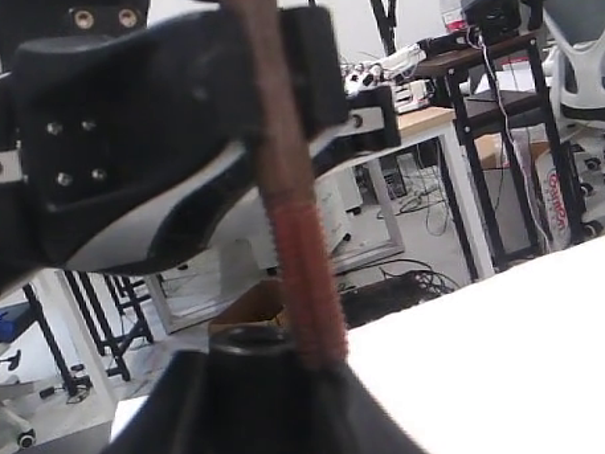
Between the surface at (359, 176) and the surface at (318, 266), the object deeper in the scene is the surface at (359, 176).
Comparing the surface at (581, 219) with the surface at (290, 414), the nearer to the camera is the surface at (290, 414).
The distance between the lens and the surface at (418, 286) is 2.08 m.
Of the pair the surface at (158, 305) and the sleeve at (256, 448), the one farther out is the surface at (158, 305).
